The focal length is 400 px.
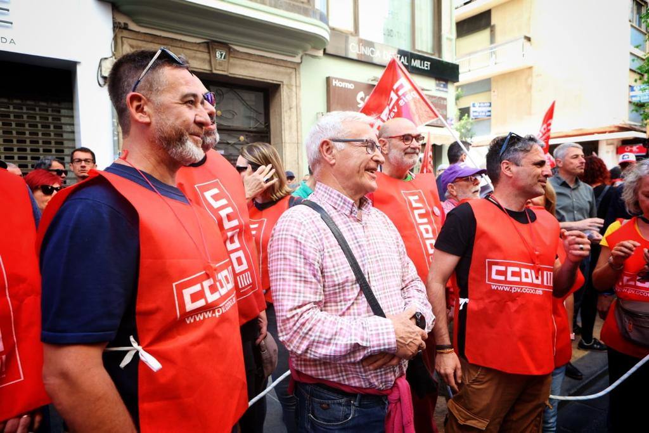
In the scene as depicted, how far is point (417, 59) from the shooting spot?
32.1ft

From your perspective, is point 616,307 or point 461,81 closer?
point 616,307

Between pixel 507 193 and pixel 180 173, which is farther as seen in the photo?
pixel 507 193

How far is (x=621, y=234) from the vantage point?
2.73 metres

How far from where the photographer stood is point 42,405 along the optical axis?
1.63 m

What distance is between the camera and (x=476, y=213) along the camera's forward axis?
2.35 metres

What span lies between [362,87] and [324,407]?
26.8ft

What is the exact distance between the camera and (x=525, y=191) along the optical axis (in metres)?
2.43

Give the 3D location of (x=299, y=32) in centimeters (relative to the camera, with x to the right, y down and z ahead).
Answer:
(-45, -334, 718)

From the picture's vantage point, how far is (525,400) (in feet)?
7.75

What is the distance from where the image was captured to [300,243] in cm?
166

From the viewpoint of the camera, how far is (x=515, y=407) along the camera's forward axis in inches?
93.6

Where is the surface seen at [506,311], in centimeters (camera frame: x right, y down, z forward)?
(103, 54, 223)

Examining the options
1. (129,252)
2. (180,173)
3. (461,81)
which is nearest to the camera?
(129,252)

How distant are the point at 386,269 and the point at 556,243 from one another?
1241mm

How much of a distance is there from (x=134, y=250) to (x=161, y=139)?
1.46 feet

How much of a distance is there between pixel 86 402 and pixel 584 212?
5.30 m

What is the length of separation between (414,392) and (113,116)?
5.88 m

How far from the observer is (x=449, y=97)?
10906 mm

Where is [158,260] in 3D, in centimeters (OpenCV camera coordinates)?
(-52, 14, 124)

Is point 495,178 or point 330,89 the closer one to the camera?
point 495,178

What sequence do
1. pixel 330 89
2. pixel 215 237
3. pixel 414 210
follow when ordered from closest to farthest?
pixel 215 237, pixel 414 210, pixel 330 89

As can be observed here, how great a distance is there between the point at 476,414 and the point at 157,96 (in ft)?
7.51
